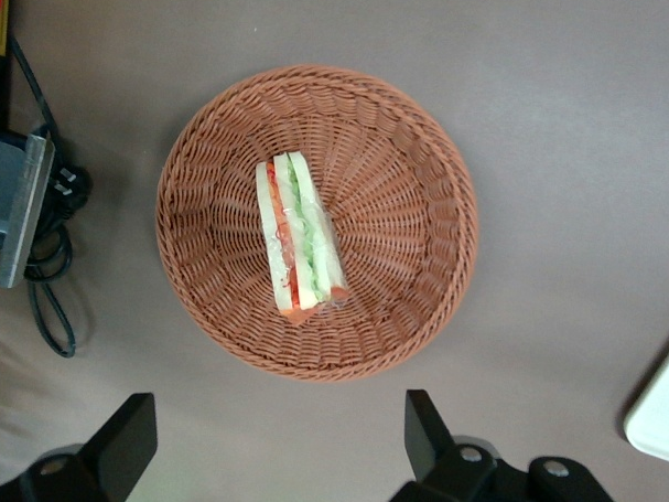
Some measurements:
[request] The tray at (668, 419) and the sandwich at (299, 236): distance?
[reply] About 45 cm.
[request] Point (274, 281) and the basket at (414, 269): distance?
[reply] About 16 cm.
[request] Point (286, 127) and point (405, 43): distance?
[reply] About 13 cm.
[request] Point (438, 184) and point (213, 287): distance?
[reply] About 25 cm.
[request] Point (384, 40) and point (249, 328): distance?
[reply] About 31 cm.
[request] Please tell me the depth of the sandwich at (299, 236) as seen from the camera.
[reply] About 35 cm.
